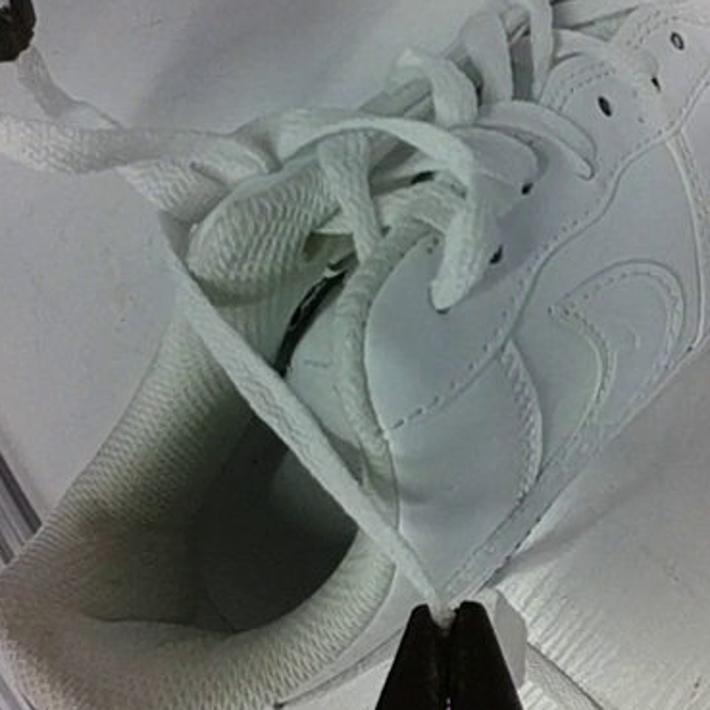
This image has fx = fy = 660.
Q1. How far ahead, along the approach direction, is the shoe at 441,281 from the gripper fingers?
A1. 0.020 meters

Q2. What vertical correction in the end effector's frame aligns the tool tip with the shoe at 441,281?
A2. 0.049 meters up

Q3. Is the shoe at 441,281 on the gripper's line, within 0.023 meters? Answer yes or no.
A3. No

